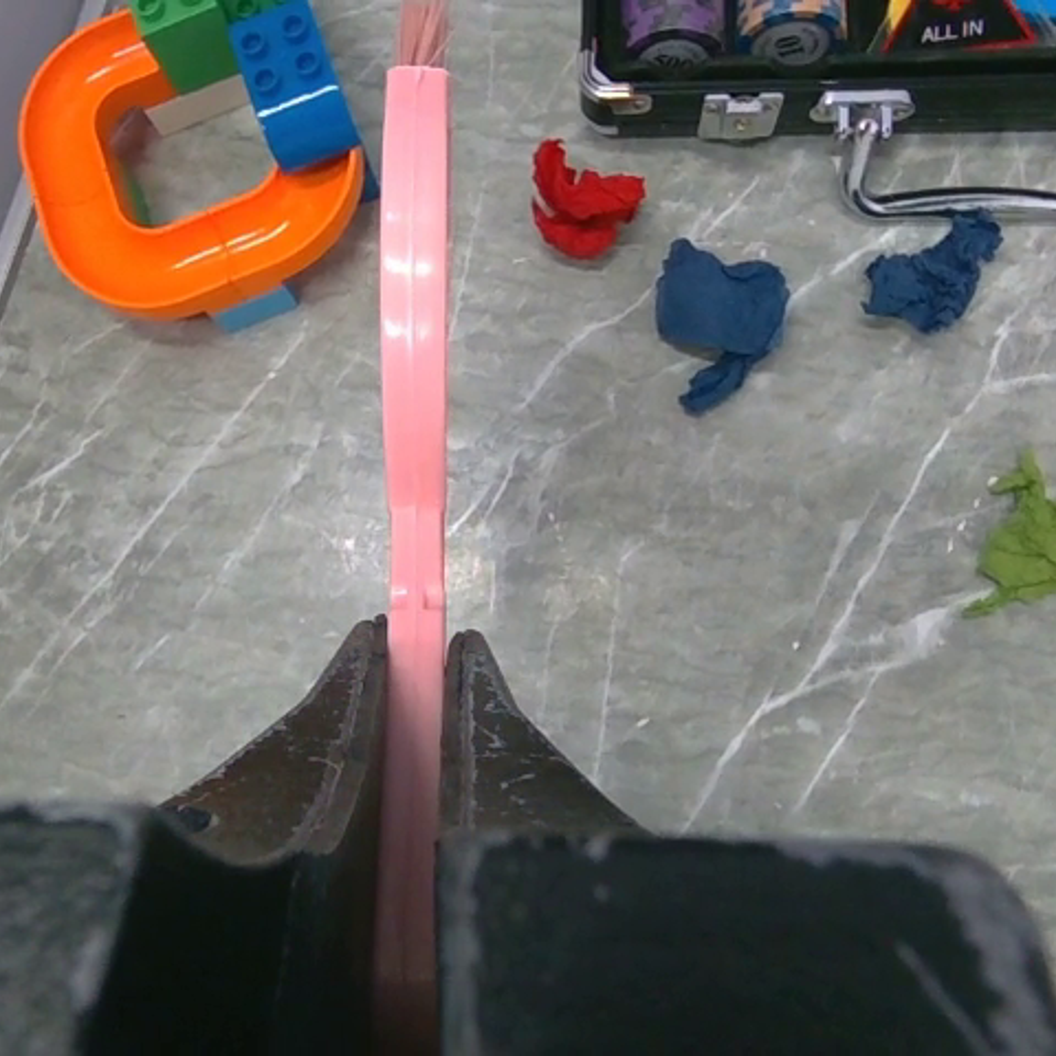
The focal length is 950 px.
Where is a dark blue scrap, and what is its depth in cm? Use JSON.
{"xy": [720, 306], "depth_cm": 35.3}
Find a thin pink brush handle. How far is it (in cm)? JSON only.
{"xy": [414, 174], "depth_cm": 11.8}
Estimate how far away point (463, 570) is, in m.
0.366
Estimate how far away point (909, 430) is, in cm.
35.5
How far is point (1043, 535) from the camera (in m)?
0.335
